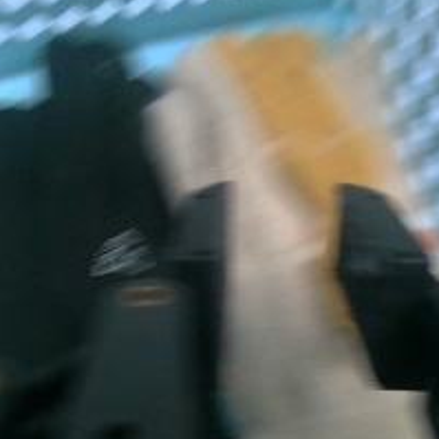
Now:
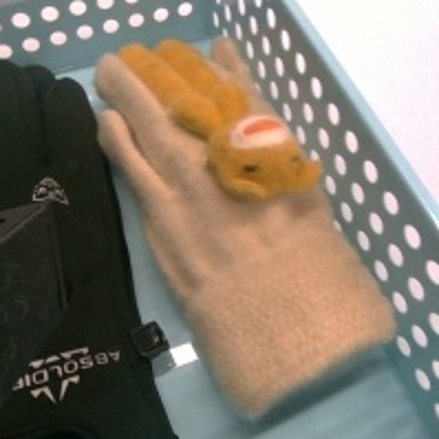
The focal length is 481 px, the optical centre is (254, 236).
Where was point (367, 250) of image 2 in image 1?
out of view
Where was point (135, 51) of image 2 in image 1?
[237, 44]
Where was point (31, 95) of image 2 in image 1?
[102, 94]
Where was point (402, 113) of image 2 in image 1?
out of view
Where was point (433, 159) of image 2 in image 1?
out of view
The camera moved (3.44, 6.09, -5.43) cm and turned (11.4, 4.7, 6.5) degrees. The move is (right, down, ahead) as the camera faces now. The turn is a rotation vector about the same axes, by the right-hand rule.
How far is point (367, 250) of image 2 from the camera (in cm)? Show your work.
Same point in image 1: out of view, so can't triangulate
Estimated depth ≈ 20.3 cm
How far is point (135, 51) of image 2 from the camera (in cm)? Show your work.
Same point in image 1: (237, 44)
Lens distortion: small
With the camera's turn undone = (237, 44) rotated by (-11.4, -4.7, -6.5) degrees = (184, 152)
Shift in y = 152 - 51 = 101 px
Pixels from centre = 152 - 236 = -84 px
Depth = (focal length * move down - pixels from centre * move ahead) / shift = (481 * 6.09 - (-84) * (-5.43)) / 101 = (2929.29 - 456.12) / 101 = 2473.17 / 101 = 24.5 cm
